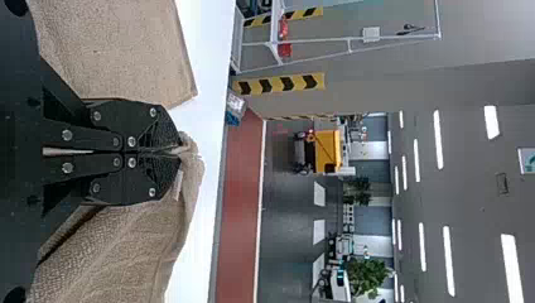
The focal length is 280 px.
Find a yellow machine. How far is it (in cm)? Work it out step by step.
Position in the image: (318, 153)
Endpoints: (317, 132), (318, 172)
Span in pixels = sqrt((318 - 317)^2 + (172 - 132)^2) = 40 px
Real span ≈ 67.8 cm
Depth = focal length * real span / span in pixels = 280 * 67.8 / 40 = 474.6 cm
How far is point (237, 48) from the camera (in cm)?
234.3
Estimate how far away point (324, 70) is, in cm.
214.7
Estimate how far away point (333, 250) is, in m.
8.677
